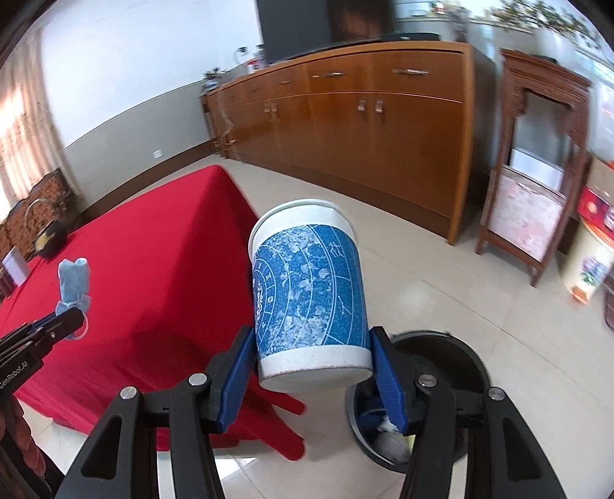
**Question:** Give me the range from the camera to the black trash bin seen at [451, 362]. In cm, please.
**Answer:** about 37.7 centimeters

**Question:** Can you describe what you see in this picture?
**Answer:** Your gripper holds a blue and white patterned cup near a black bin on a tiled floor, with a red-covered table on the left and a long brown wooden cabinet behind.

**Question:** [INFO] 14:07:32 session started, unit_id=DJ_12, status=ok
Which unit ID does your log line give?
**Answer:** DJ_12

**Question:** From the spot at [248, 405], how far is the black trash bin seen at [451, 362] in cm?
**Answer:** about 37.0 centimeters

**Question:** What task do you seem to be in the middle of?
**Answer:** Throwing a cup into a bin

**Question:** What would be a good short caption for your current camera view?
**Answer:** Gripper holding a patterned cup near a bin

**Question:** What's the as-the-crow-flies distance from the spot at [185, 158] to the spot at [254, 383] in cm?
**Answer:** about 299.6 centimeters

